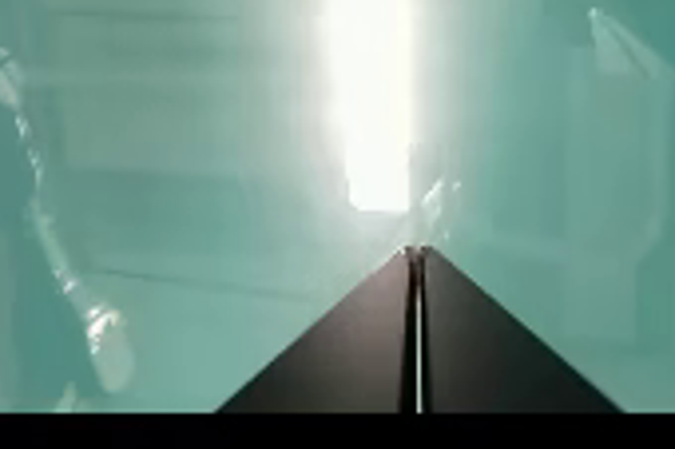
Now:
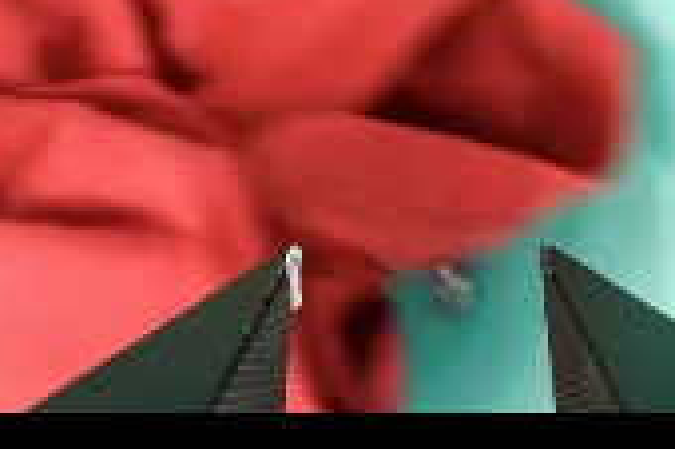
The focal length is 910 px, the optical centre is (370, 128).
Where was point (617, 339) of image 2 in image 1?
on the gripper
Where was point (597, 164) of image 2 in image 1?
moved
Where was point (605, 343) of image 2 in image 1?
on the gripper
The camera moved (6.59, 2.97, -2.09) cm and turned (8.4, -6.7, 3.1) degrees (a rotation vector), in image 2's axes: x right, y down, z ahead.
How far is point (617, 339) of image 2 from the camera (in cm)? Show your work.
Same point in image 1: it moves with the camera, so can't triangulate
Estimated depth: about 12.3 cm
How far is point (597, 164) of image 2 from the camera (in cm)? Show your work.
Same point in image 1: it moved, so can't triangulate
Estimated depth: about 25.4 cm
